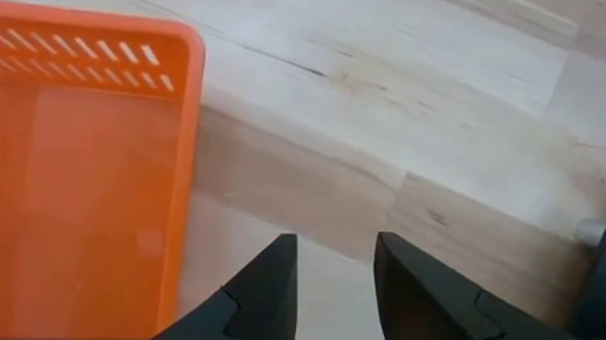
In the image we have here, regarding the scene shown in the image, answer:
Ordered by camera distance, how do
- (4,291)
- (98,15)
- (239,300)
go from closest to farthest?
(239,300) → (98,15) → (4,291)

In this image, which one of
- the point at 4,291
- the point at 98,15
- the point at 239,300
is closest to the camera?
the point at 239,300

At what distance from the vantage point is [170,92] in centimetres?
17.4

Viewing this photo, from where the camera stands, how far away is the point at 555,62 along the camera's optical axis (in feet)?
0.64

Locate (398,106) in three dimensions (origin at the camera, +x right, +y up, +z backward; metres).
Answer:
(0.040, 0.027, -0.190)

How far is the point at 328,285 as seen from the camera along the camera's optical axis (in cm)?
18.7

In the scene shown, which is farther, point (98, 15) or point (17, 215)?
point (17, 215)

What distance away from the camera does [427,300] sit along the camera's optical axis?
0.07 m

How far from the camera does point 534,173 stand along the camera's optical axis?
0.19m

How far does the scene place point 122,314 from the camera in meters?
0.18

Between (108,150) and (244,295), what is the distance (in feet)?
0.44

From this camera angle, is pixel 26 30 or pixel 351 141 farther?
pixel 351 141

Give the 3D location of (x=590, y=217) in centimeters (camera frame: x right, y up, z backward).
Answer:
(12.4, -2.1, -19.4)

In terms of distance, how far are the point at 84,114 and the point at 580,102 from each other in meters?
0.21

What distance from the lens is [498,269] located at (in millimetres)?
191

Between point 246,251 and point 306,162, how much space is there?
45 mm

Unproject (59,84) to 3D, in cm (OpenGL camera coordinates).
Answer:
(-9.9, 3.5, -18.0)

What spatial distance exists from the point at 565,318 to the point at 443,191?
7.7 centimetres

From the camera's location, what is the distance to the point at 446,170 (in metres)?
0.19

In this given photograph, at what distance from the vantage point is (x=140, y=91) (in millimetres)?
177

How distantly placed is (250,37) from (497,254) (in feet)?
0.46
